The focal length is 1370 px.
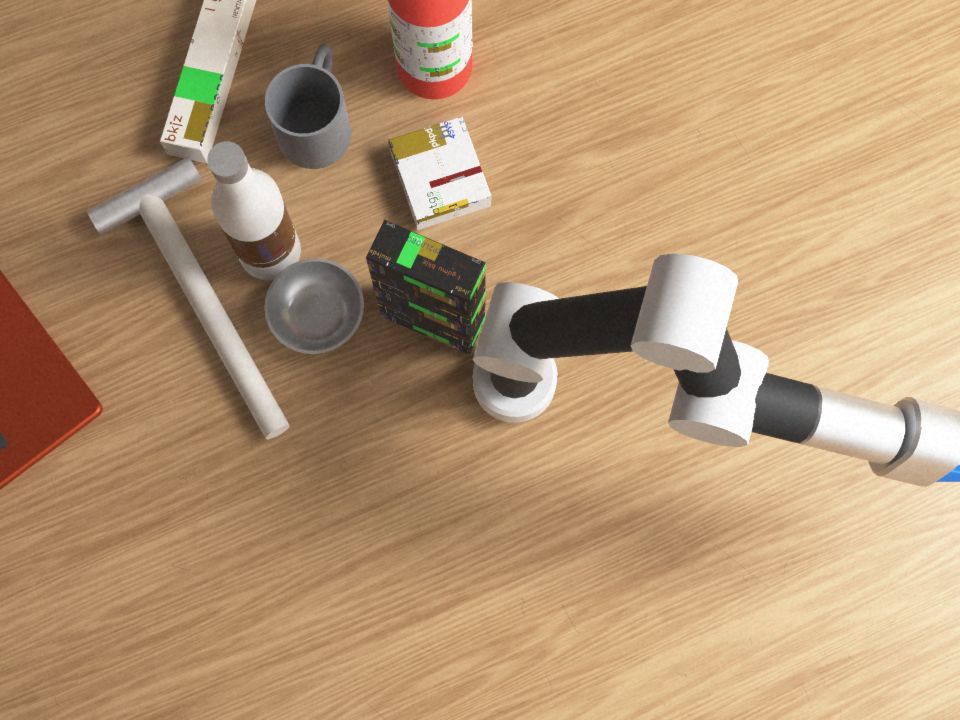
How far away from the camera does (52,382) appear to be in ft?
4.201

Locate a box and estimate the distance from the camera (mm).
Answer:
(440, 173), 1310 mm

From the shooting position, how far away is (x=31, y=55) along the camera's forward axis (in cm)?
137.4

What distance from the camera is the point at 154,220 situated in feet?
4.281

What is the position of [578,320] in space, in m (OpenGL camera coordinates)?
(0.072, 0.029, -1.010)

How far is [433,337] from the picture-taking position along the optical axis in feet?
4.248

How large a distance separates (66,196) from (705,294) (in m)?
0.704

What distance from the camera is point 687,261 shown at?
92.4 cm

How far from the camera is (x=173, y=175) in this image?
1.314 m

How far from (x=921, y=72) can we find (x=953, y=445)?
503 mm

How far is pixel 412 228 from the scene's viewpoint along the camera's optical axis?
132.9 cm

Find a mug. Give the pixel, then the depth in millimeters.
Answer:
(309,111), 1354 millimeters

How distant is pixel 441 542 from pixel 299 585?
0.134 m

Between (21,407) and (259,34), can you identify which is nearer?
(21,407)

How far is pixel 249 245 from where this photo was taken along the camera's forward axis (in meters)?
1.215

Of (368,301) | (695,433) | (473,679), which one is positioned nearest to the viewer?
(695,433)

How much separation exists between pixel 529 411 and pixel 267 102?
376 mm

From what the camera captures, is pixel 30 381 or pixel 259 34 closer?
pixel 30 381

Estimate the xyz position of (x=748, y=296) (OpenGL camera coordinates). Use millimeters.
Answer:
(256, 61, -1311)
